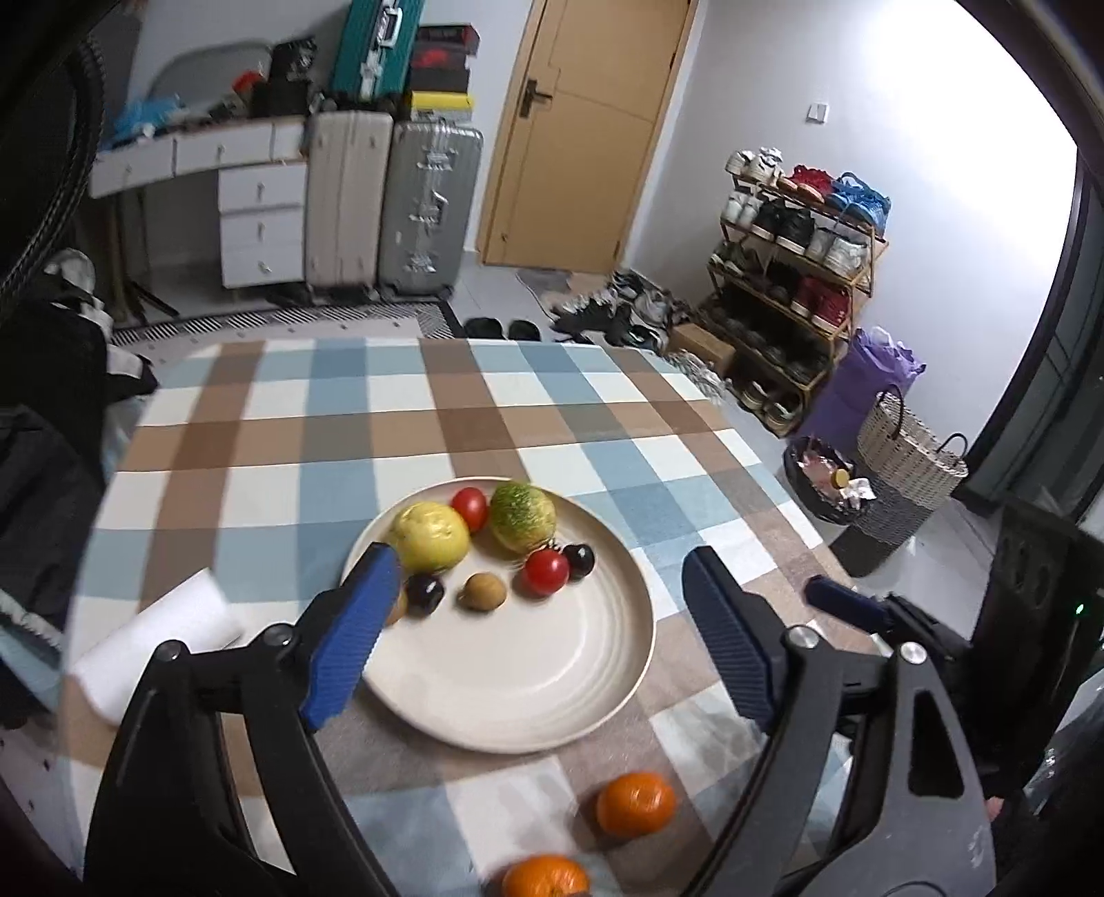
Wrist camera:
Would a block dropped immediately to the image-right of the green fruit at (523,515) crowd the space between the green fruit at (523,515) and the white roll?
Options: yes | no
no
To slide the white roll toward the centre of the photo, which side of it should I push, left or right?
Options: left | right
left
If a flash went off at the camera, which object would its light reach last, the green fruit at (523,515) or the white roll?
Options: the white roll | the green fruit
the green fruit
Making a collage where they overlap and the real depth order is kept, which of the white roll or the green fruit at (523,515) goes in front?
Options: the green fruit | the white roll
the white roll
